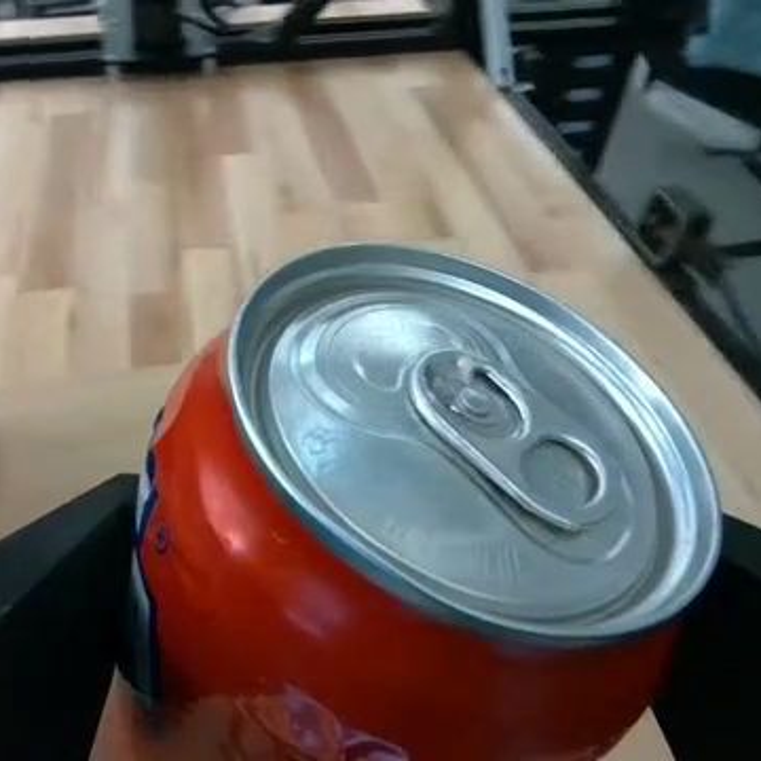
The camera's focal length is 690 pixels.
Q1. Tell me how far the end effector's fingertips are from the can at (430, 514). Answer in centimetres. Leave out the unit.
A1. 3.8

